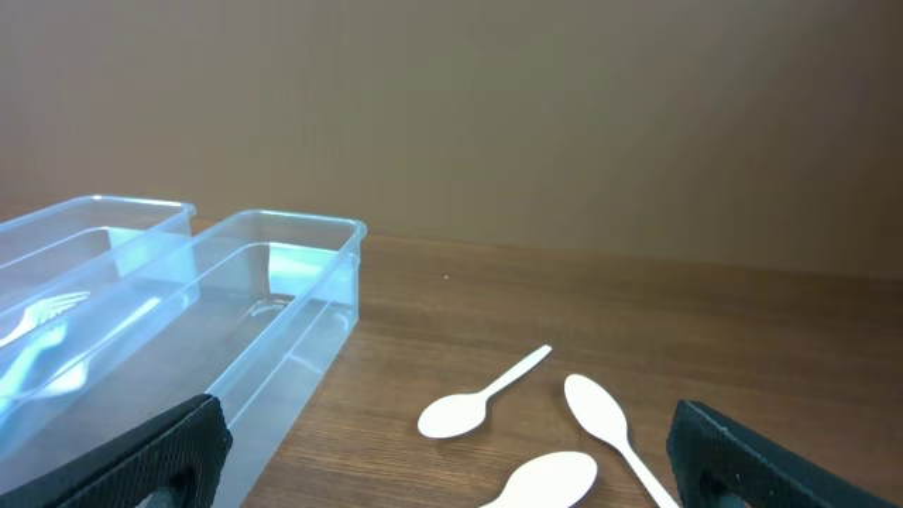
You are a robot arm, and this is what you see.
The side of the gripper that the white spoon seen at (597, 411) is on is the right.
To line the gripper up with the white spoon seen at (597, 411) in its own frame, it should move 0.113 meters right and 0.183 meters down.
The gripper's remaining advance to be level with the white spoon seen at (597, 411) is 0.194 meters.
